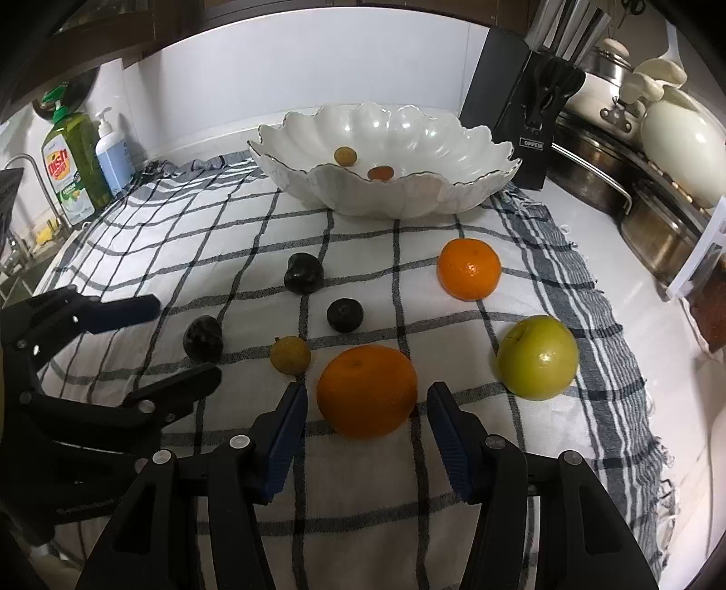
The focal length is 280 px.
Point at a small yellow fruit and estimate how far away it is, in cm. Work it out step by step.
Position in the image: (288, 353)
Endpoints: (290, 336), (290, 375)
Apparent size = 375 − 336 = 39 px
Physical size ≈ 2.1 cm
Distance = focal length × physical size ÷ apparent size = 280 × 2.1 ÷ 39 = 15.1 cm
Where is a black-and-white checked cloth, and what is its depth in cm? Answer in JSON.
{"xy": [205, 236], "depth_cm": 23.8}
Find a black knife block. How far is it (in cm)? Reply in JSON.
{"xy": [502, 90], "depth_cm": 23.1}
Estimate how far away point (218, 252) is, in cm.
22.1
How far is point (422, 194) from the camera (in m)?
0.182
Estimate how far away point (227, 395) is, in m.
0.143
